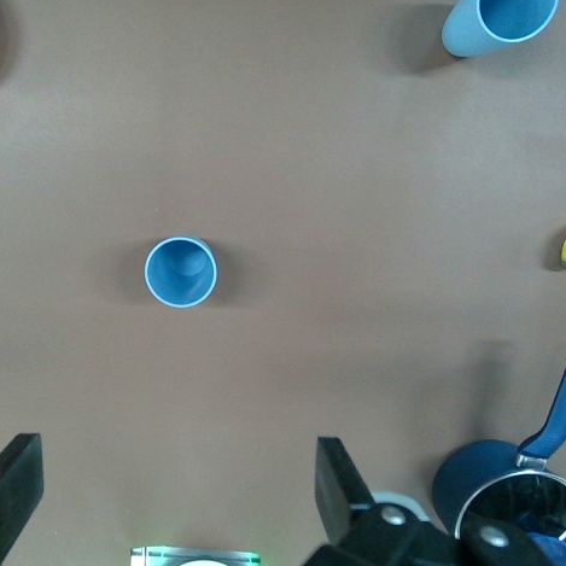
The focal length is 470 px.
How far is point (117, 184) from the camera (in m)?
0.596
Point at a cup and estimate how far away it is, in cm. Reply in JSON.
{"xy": [478, 34], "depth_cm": 48.2}
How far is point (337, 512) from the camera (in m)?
0.122
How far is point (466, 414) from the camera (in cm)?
65.2
